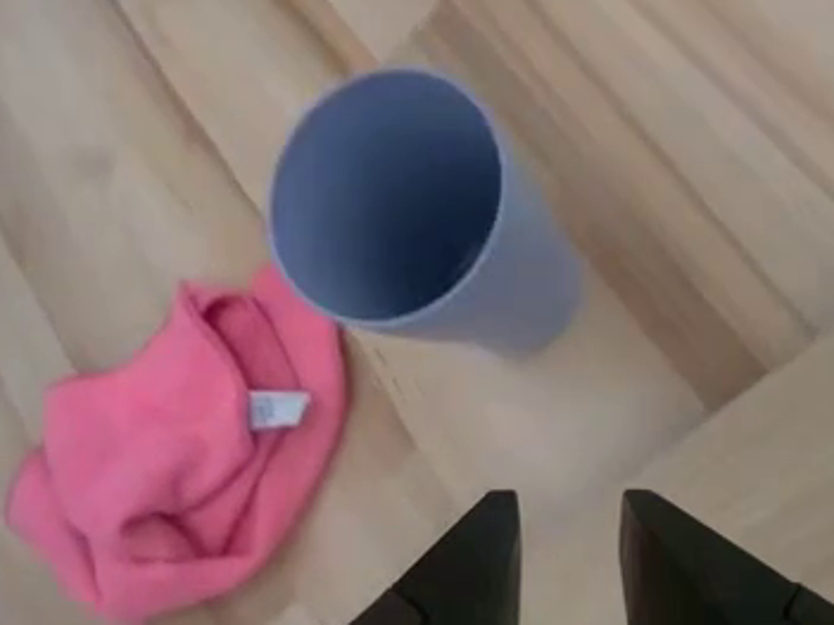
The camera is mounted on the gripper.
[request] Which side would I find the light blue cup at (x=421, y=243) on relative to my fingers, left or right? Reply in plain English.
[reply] In the photo, the light blue cup at (x=421, y=243) is found to the left of the gripper.
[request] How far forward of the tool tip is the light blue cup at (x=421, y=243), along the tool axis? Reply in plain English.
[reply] Projected onto the approach axis, the distance from the fingertips to the light blue cup at (x=421, y=243) comes to 21.2 cm.
